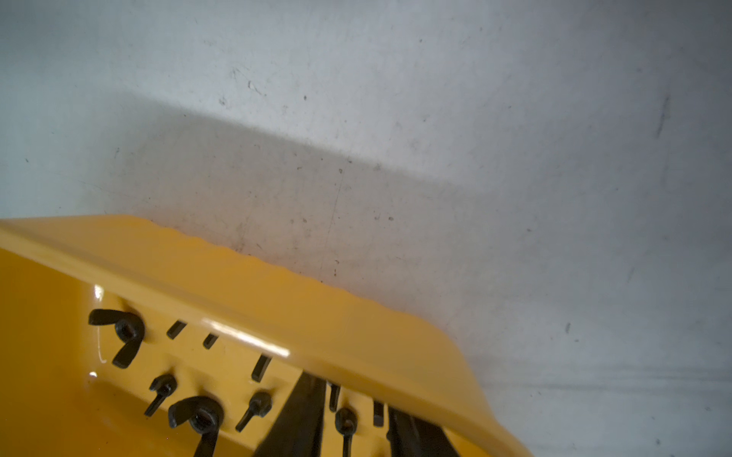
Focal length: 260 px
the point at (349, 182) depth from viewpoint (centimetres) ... 11.8
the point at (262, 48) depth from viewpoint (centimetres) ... 11.4
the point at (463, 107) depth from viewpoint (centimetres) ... 10.5
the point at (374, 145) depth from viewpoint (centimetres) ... 11.3
